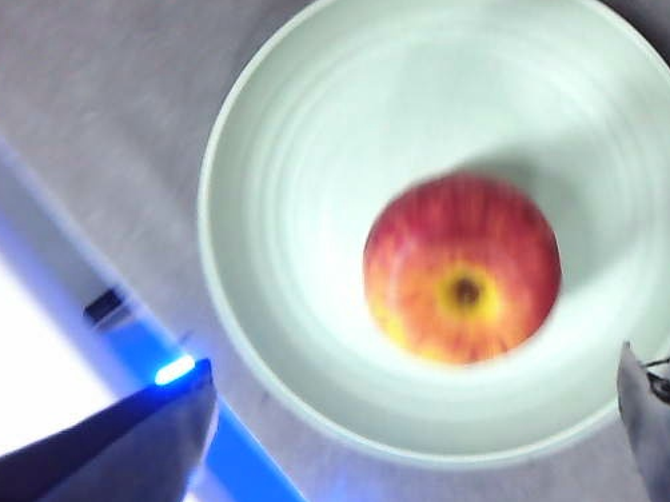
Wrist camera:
Is the apple to the gripper's left or to its right?
a: left
b: right
Answer: b
Needed: the hand-frame displacement taking the fingertips to the pale green plate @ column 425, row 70.
a: 0.00 metres right, 0.06 metres down, 0.14 metres forward
b: 0.00 metres right, 0.06 metres up, 0.14 metres forward
Answer: b
What is the projected distance from the fingertips to the apple along the approach direction?
a: 0.02 metres
b: 0.12 metres
c: 0.04 metres
d: 0.07 metres
Answer: d
